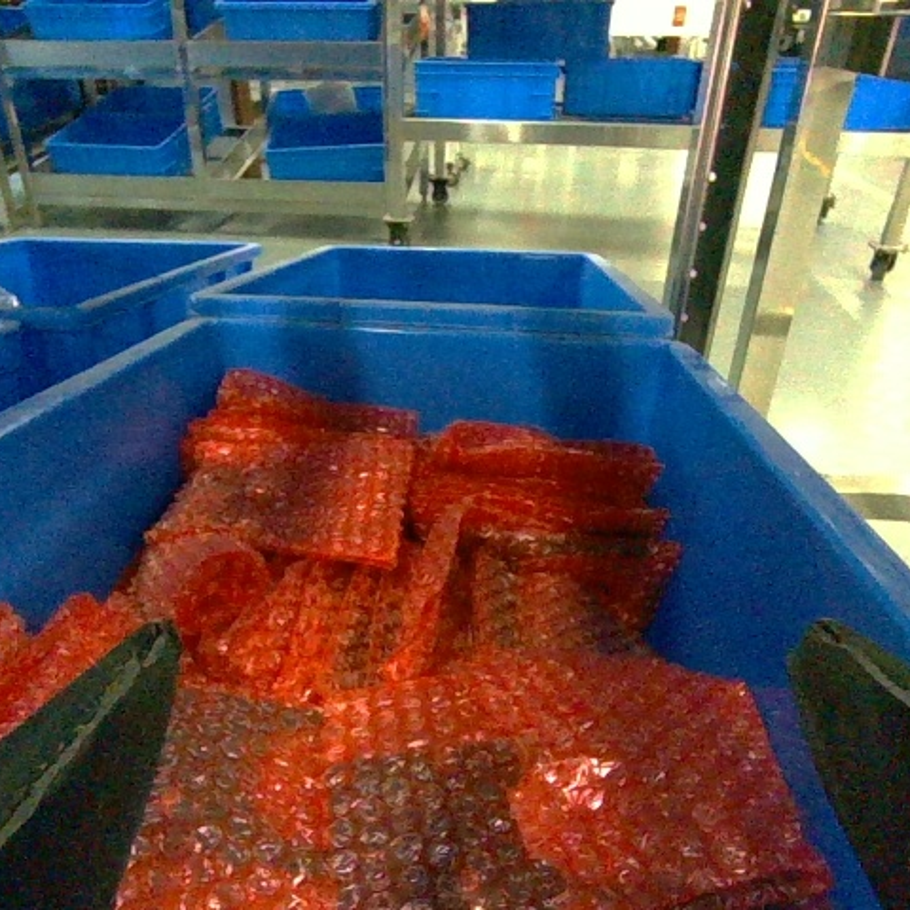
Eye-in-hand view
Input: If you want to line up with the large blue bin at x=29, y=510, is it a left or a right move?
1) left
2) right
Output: 1) left
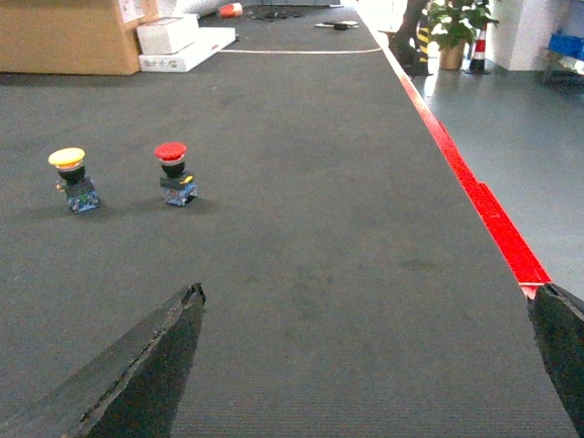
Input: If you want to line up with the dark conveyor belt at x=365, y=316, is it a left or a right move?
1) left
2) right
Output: 2) right
